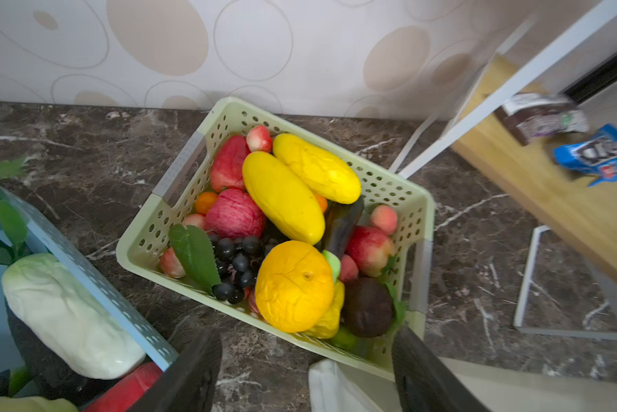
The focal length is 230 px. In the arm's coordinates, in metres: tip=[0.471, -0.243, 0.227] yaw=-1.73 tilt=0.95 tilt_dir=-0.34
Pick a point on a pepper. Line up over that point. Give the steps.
Pepper: pixel (325, 327)
Spot straight below the gripper: (260, 336)
Offset right in the picture ≈ 0.060 m
Offset up in the picture ≈ 0.008 m
Picture right, in the arm's axes = (cos(yaw), sin(yaw)) = (cos(-1.73), sin(-1.73)) = (-0.159, -0.987)
Picture up, in the arm's axes = (-sin(yaw), cos(yaw)) = (0.987, -0.159)
Move = offset right × picture right + offset up × picture up = 0.060 × (-0.159, -0.987) + 0.008 × (0.987, -0.159) = (-0.002, -0.060) m
Target = tip + move = (0.471, -0.243) + (-0.002, -0.060) = (0.469, -0.303) m
Length of the move = √((-0.002)² + (-0.060)²) = 0.060 m
Lined up before the move (within 0.02 m)? 0.060 ≥ 0.02, so no
